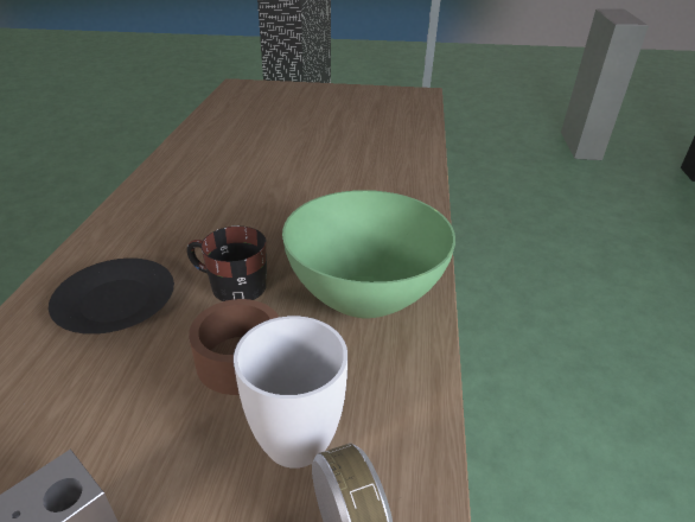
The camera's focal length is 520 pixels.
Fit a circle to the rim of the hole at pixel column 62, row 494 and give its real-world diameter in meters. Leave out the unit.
0.026
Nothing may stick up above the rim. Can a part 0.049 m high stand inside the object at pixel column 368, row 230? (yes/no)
yes
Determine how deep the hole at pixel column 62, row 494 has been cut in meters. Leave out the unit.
0.030
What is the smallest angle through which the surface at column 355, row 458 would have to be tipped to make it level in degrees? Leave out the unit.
16
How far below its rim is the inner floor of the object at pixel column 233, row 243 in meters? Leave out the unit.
0.059
